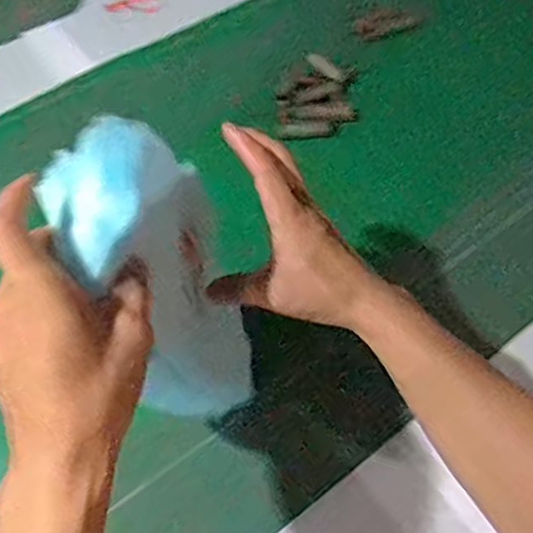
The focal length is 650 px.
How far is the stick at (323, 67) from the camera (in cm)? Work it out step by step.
Edge pixels: (308, 54), (343, 81)
Actual size ≈ 5.5 cm
Size in the image = √((343 − 308)² + (81 − 54)²) = 44 px
Depth = focal length × actual size / size in the image = 650 × 5.5 / 44 = 81.2 cm
